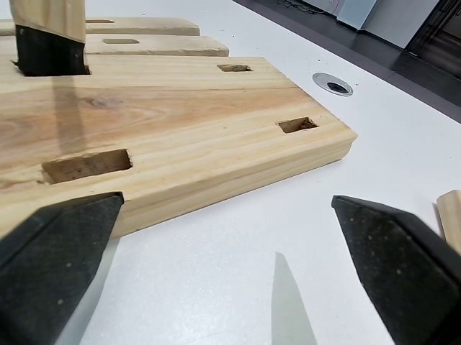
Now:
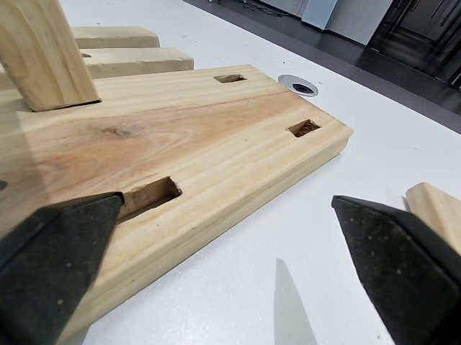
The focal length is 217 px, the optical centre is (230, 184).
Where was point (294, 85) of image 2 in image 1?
[328, 84]
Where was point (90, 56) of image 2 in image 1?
[138, 42]
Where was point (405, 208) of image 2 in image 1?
[434, 214]
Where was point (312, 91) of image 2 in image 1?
[346, 91]
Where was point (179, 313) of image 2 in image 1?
[213, 280]
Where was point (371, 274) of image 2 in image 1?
on the gripper
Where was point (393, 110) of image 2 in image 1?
[430, 116]
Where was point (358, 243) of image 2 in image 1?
on the gripper
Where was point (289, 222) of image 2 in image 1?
[317, 214]
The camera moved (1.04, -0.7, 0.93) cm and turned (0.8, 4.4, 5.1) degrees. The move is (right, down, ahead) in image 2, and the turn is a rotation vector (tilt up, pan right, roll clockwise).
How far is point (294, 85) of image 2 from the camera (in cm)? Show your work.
In image 1: (328, 84)
Lens distortion: small
Corrected for the turn = (328, 84) rotated by (-0.8, -4.4, -5.1) degrees = (299, 83)
Parallax in x = 299 − 294 = 5 px, too small to triangulate
Depth ≈ 29.9 cm
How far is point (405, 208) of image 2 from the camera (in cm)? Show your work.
In image 1: (434, 214)
Lens distortion: small
Corrected for the turn = (434, 214) rotated by (-0.8, -4.4, -5.1) degrees = (407, 199)
Parallax in y = 199 − 208 = -9 px, too small to triangulate
Depth ≈ 17.9 cm
